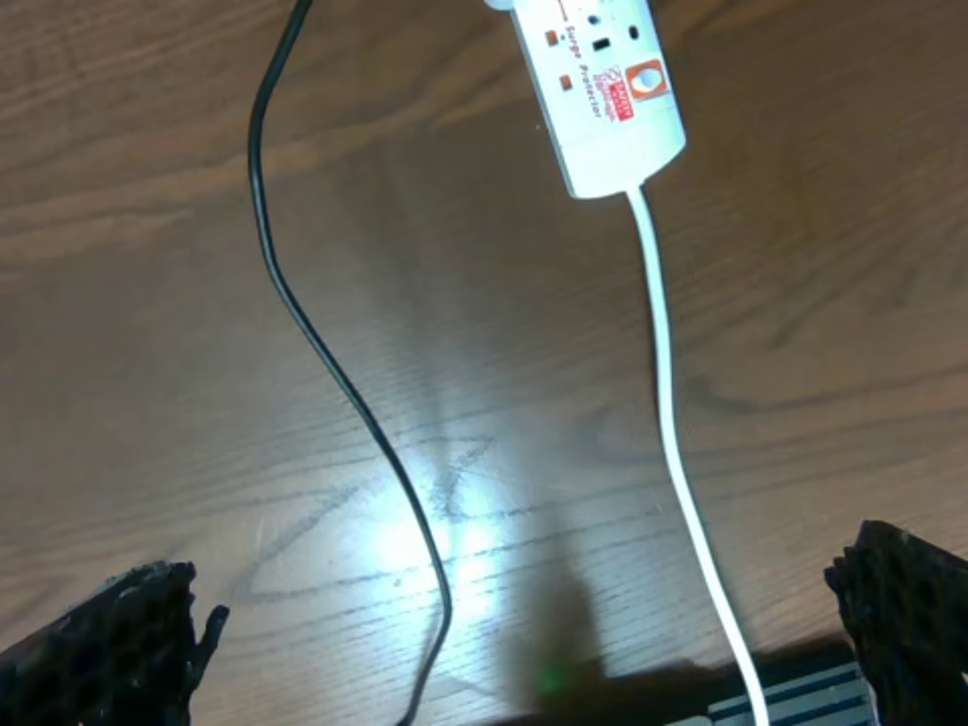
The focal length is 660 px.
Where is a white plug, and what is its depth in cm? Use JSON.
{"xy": [591, 47], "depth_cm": 32.5}
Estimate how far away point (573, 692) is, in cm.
43.4
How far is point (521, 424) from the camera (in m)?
0.392
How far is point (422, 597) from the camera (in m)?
0.416
